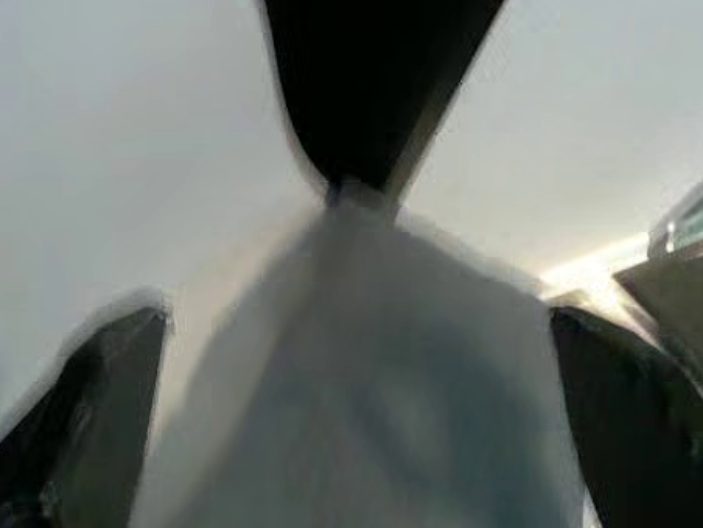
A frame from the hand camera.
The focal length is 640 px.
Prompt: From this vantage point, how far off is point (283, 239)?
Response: Approximately 23.2 inches

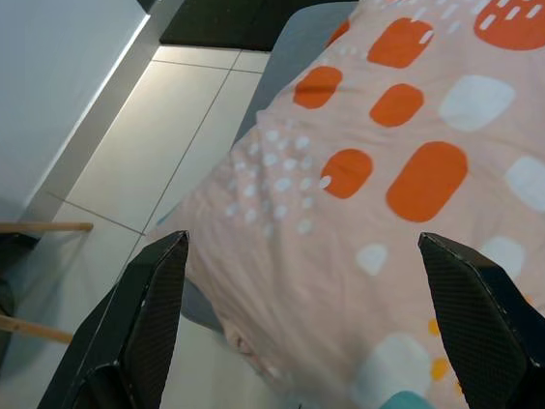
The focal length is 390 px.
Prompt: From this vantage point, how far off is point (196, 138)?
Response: Approximately 47.3 inches

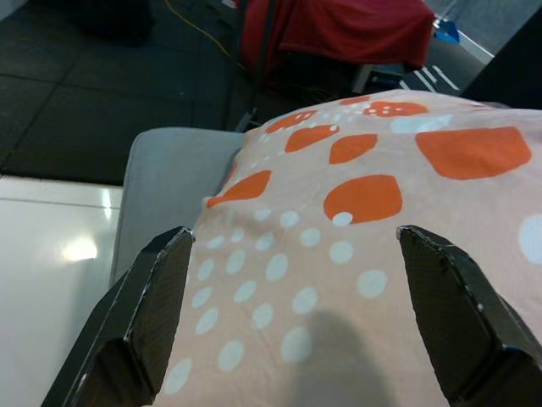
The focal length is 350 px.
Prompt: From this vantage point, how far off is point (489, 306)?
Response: Approximately 2.9 inches

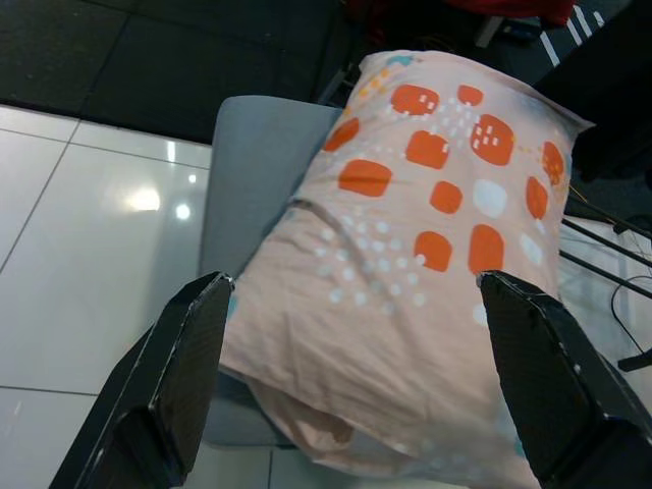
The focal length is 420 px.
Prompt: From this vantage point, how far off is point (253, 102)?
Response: Approximately 29.3 inches

